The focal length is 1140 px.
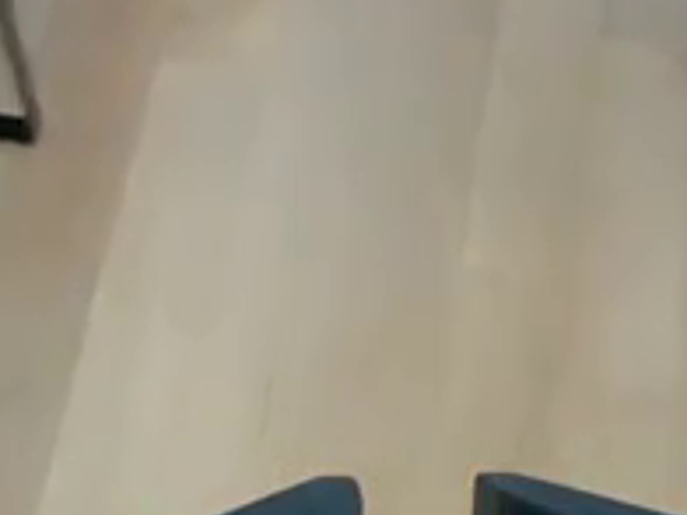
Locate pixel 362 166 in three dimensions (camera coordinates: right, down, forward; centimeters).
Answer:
(0.7, -3.8, 49.0)

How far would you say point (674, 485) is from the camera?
1.483ft

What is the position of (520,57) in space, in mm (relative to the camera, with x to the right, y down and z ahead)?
(79, -89, 524)

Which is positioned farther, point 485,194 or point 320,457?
point 485,194

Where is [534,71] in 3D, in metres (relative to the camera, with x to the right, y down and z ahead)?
(0.085, -0.082, 0.521)

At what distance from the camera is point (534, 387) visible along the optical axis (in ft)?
1.510

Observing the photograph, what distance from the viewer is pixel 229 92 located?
496 mm

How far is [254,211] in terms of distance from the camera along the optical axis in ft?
1.555

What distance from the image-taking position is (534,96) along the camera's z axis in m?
0.516

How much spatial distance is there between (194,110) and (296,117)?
0.143ft

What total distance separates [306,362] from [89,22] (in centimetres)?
18.0

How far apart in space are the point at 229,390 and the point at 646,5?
10.73 inches

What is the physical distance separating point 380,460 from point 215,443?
6.4cm

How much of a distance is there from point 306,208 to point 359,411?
90 mm

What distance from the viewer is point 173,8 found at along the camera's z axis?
510 millimetres

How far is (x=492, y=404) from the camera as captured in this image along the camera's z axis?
0.455 m

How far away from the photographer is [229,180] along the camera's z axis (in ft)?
1.570

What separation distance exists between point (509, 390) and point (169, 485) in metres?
0.141

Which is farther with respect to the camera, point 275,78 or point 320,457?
point 275,78

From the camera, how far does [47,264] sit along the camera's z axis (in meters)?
0.452

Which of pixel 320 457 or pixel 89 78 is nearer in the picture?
pixel 320 457
